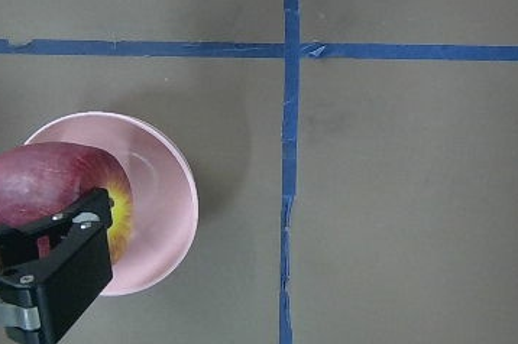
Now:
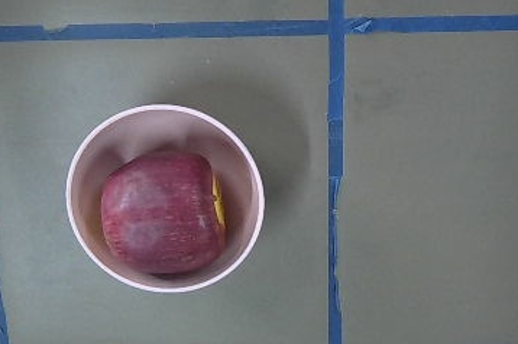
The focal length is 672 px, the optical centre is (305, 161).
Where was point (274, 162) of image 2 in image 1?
[230, 180]
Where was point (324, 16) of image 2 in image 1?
[280, 40]
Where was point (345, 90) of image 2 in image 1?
[299, 112]
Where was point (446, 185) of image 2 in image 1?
[396, 208]
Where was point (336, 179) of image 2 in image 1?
[289, 198]
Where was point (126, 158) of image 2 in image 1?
hidden
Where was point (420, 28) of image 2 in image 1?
[373, 54]
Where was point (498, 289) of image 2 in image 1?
[446, 311]
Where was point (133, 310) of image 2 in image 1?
[88, 319]
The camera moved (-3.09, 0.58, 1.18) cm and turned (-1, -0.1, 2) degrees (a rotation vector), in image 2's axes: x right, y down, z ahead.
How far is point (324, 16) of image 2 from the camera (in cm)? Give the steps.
In image 1: (280, 40)
Lens distortion: small
With the camera's turn undone = (280, 40) rotated by (1, 0.1, -2) degrees = (277, 29)
Shift in x = 277 - 324 = -47 px
Pixels from centre = 277 - 305 = -28 px
Depth = (focal length * move right - pixels from centre * move ahead) / shift = (672 * (-3.09) - (-28) * 1.18) / (-47) = (-2076.48 - (-33.04)) / (-47) = -2043.44 / (-47) = 43.5 cm
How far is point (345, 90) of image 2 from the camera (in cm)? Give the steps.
In image 1: (299, 112)
Lens distortion: small
With the camera's turn undone = (299, 112) rotated by (1, 0.1, -2) degrees = (298, 100)
Shift in x = 298 - 345 = -47 px
Pixels from centre = 298 - 305 = -7 px
Depth = (focal length * move right - pixels from centre * move ahead) / shift = (672 * (-3.09) - (-7) * 1.18) / (-47) = (-2076.48 - (-8.26)) / (-47) = -2068.22 / (-47) = 44.0 cm
